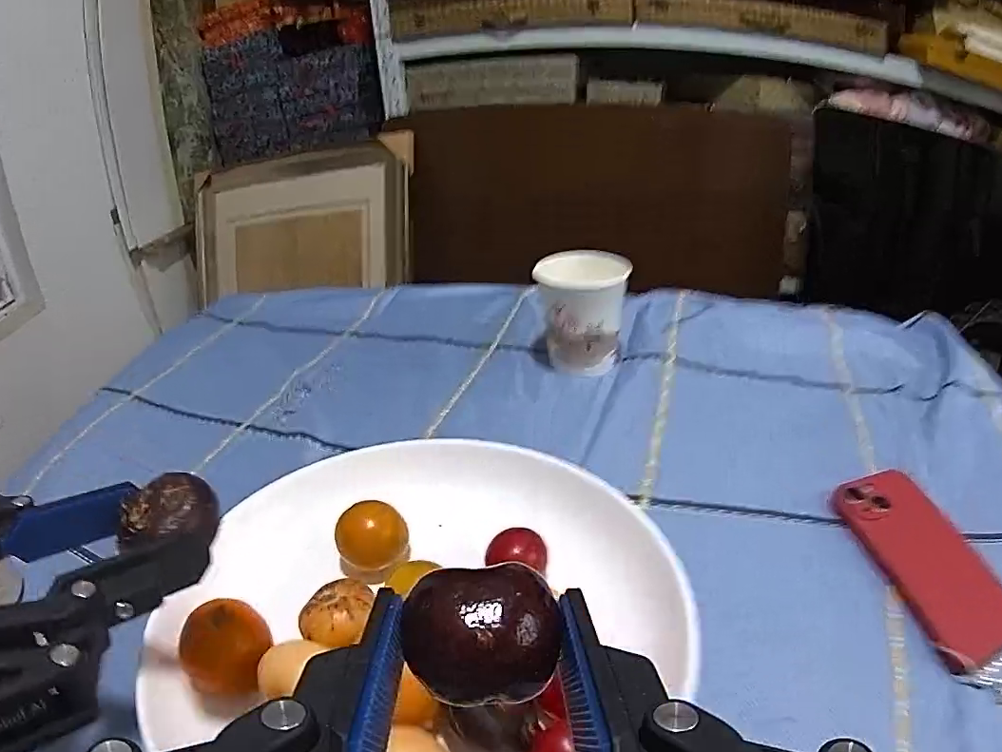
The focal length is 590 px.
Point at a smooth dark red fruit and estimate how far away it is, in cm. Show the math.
Location: (523, 546)
Edges: (489, 543), (547, 552)
Size in pixels = sqrt((547 - 489)^2 + (552 - 543)^2) = 59 px
Real size ≈ 2.8 cm
Distance = focal length * real size / size in pixels = 590 * 2.8 / 59 = 28.0 cm
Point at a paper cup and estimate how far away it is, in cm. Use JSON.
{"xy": [581, 283], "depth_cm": 40.4}
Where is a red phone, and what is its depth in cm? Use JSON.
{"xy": [972, 618], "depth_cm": 22.6}
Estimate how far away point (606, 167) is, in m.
1.093
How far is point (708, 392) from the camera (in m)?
0.427
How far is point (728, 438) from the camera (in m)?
0.381
